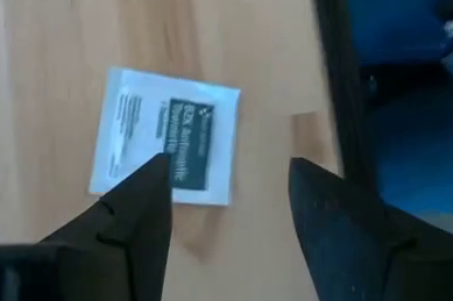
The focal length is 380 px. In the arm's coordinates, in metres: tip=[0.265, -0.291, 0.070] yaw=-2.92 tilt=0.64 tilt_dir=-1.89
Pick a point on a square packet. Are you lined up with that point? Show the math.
Square packet: pixel (165, 134)
Where the gripper would land if lowered vertically: (181, 174)
Gap right in the picture ≈ -0.007 m
Gap up in the picture ≈ 0.017 m
Picture right, in the arm's axes = (cos(yaw), sin(yaw)) = (cos(-2.92), sin(-2.92)) = (-0.976, -0.220)
Picture up, in the arm's axes = (-sin(yaw), cos(yaw)) = (0.220, -0.976)
Move = gap right · picture right + gap up · picture up = -0.007 · (-0.976, -0.220) + 0.017 · (0.220, -0.976) = (0.011, -0.015) m
Target = tip + move = (0.265, -0.291) + (0.011, -0.015) = (0.276, -0.306) m
Distance to move = √(0.011² + (-0.015)²) = 0.019 m
Lined up (within 0.02 m)? 0.019 < 0.02, so yes
